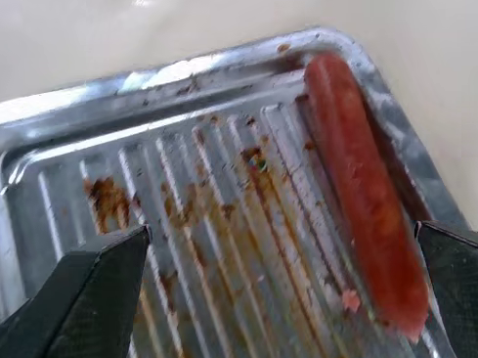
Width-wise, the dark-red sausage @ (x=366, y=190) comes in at 21 millimeters.
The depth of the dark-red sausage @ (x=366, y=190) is 133 millimeters.
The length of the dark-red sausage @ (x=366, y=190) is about 114 millimeters.
